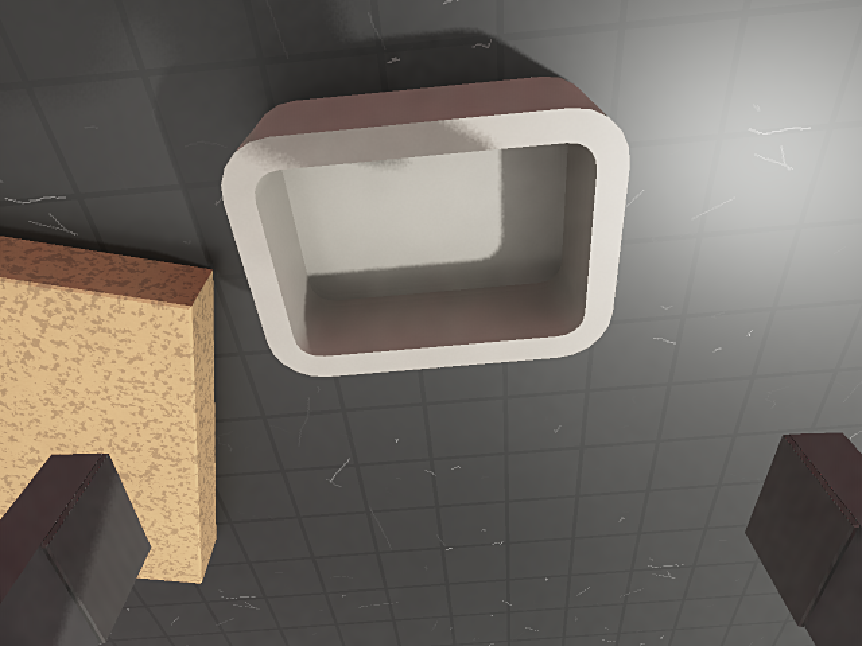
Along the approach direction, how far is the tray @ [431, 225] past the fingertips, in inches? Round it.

Still 4 in.

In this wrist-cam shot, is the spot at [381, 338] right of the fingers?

No

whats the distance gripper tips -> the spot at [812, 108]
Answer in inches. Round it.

About 6 in from the spot at [812, 108].

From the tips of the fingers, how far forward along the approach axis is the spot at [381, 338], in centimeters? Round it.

About 8 cm along the axis.

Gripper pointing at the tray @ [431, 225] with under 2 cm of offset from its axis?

Yes

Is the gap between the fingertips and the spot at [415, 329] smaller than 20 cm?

Yes

